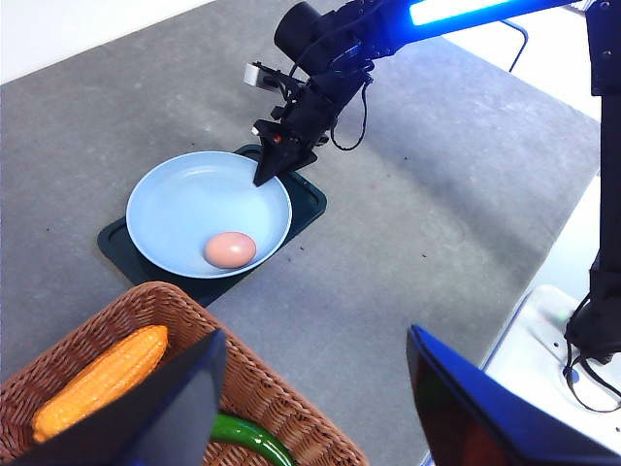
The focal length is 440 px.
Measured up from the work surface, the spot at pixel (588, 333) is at 3.9 centimetres.
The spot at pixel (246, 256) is 3.9 centimetres above the work surface.
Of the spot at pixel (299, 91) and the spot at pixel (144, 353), the spot at pixel (144, 353) is lower.
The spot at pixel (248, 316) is 0.0 centimetres above the work surface.
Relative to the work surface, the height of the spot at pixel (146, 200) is 2.0 centimetres.
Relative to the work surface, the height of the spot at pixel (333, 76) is 18.9 centimetres.
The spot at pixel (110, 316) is 6.1 centimetres above the work surface.
